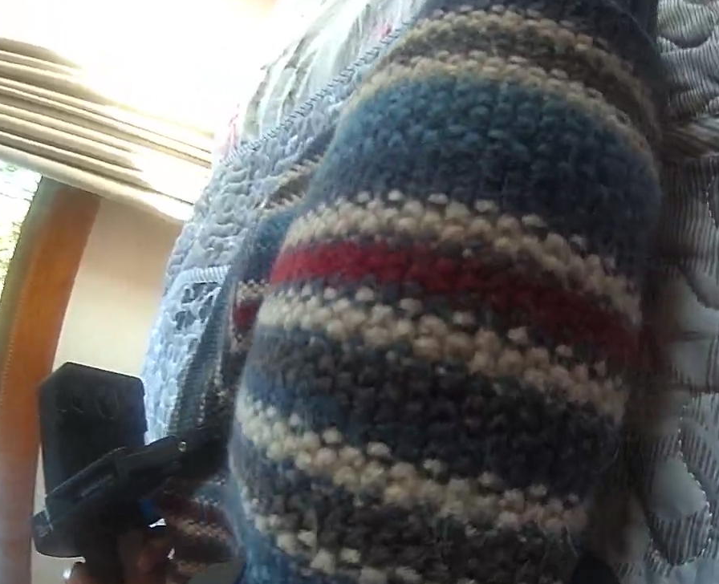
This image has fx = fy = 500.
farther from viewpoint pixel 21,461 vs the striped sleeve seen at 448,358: Pixel 21,461.
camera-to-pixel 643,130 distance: 9.8 centimetres.
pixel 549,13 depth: 9.5 centimetres.
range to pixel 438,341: 7.8 centimetres.
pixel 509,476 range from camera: 7.4 centimetres.
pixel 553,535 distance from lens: 7.5 centimetres.
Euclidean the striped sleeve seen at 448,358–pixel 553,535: 3.8 centimetres.
